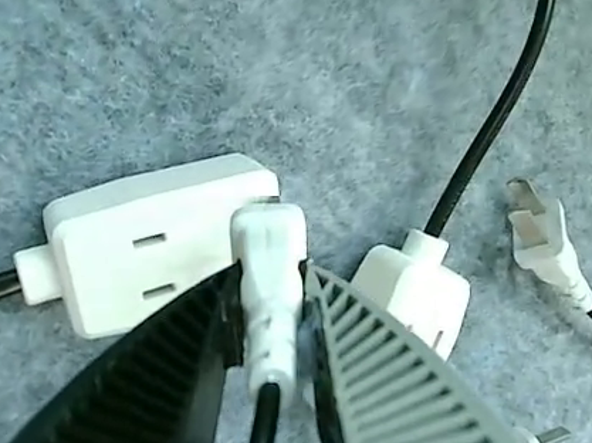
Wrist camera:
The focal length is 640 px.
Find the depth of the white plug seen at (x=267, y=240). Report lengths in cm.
Around 13.2 centimeters.
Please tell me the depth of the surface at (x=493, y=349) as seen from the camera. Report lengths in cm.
Estimated at 22.7 centimeters.
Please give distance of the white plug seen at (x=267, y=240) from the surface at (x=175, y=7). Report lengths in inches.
It comes to 2.6 inches.
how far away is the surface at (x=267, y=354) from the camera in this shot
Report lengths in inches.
I'd say 4.7 inches.
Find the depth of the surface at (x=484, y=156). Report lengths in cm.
I'd say 20.6 centimeters.
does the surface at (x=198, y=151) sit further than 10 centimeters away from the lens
Yes
